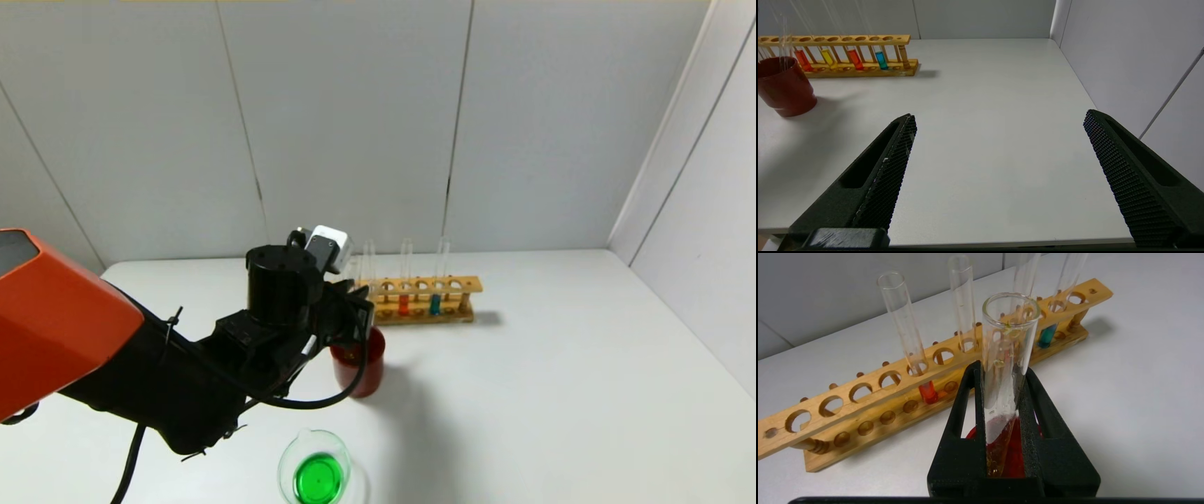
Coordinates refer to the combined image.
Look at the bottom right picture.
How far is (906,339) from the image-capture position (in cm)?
18.3

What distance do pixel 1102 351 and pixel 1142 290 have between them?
17.4cm

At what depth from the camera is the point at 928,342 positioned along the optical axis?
0.361 metres

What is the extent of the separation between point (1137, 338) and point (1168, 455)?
178mm

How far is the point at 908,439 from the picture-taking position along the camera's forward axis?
281 mm

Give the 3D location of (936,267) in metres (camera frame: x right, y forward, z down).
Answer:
(-0.072, 0.383, -0.187)

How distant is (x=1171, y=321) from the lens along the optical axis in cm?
36.3

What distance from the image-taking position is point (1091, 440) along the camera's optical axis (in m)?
0.273

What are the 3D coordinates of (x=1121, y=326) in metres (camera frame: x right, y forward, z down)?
(0.231, 0.363, -0.082)

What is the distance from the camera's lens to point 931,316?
1.280ft

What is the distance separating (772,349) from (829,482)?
0.251m

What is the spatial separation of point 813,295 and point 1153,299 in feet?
1.815

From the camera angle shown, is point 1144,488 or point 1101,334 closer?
point 1144,488

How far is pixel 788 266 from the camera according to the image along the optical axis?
0.288m

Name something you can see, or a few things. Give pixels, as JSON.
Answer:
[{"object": "emptied tube", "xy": [1006, 367]}]

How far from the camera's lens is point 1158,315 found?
37.1 cm

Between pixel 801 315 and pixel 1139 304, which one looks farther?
pixel 1139 304

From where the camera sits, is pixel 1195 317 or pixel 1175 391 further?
pixel 1195 317
